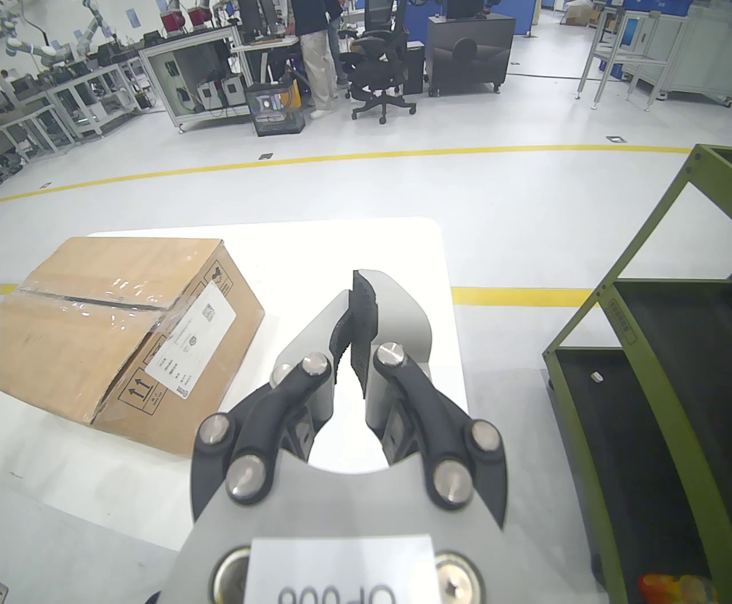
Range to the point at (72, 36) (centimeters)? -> 358 centimeters
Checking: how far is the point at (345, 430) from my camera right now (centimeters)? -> 34 centimeters
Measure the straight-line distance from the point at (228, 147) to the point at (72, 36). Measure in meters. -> 3.98 meters
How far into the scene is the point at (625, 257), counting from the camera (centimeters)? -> 53 centimeters
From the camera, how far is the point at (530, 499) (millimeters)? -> 716 millimeters
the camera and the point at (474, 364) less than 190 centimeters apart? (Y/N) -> Y
